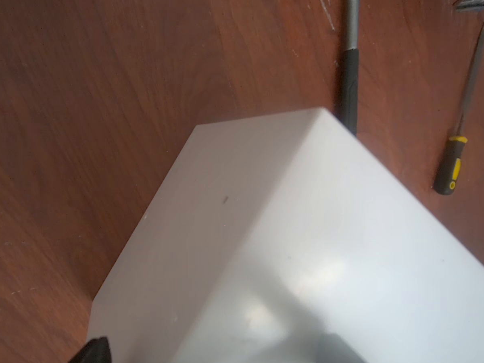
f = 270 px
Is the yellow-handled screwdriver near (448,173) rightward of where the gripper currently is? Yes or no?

yes

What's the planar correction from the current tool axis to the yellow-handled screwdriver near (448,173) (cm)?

Go 26.0 cm to the right and 3.5 cm down.

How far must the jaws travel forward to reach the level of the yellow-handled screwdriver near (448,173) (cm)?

The yellow-handled screwdriver near (448,173) is 21.4 cm ahead.

